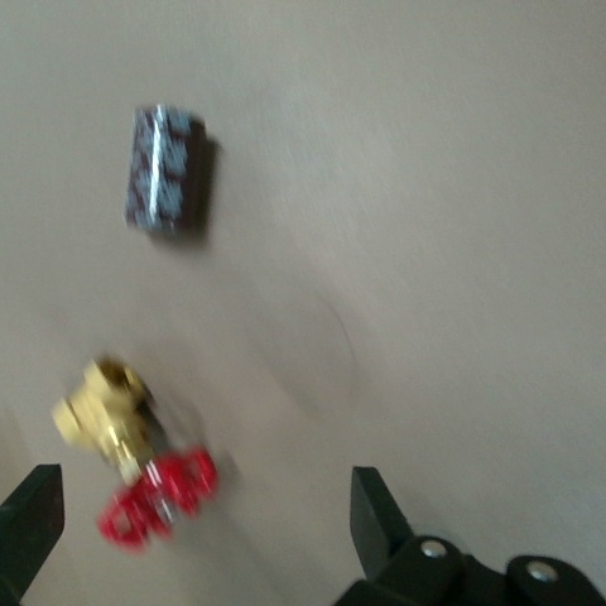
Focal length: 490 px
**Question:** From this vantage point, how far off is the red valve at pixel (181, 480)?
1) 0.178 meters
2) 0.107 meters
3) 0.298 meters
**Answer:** 1) 0.178 meters

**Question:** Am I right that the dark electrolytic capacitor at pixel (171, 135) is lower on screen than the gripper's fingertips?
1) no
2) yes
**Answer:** 1) no

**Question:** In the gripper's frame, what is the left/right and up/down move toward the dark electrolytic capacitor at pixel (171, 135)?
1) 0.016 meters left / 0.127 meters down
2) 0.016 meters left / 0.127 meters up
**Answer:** 2) 0.016 meters left / 0.127 meters up

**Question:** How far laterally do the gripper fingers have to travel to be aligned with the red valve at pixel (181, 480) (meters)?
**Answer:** 0.010 meters left

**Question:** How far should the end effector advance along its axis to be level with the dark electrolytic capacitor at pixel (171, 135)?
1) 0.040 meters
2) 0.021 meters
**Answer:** 1) 0.040 meters

